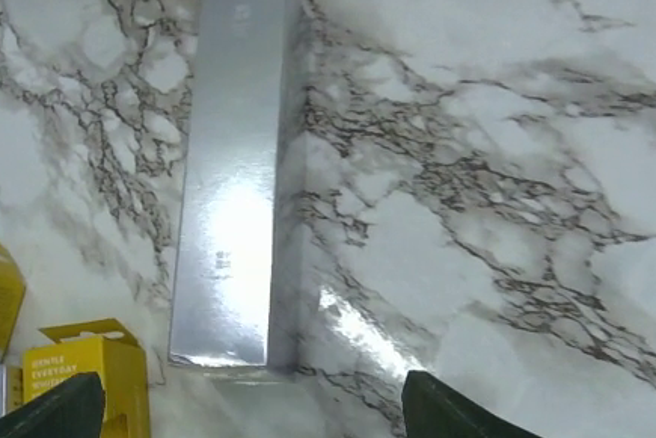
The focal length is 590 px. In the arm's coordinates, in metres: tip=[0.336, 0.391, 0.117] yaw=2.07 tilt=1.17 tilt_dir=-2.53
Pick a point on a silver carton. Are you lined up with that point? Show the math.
Silver carton: at (237, 256)
Spot straight below the gripper: (319, 422)
Gap right in the picture ≈ -0.020 m
Gap up in the picture ≈ 0.055 m
Picture right, in the arm's axes = (cos(yaw), sin(yaw)) = (cos(2.07), sin(2.07)) = (-0.479, 0.878)
Picture up, in the arm's axes = (-sin(yaw), cos(yaw)) = (-0.878, -0.479)
Move = gap right × picture right + gap up × picture up = -0.020 × (-0.479, 0.878) + 0.055 × (-0.878, -0.479) = (-0.039, -0.044) m
Target = tip + move = (0.336, 0.391) + (-0.039, -0.044) = (0.297, 0.347) m
Distance to move = √((-0.039)² + (-0.044)²) = 0.059 m
Lined up (within 0.02 m)? 0.059 ≥ 0.02, so no
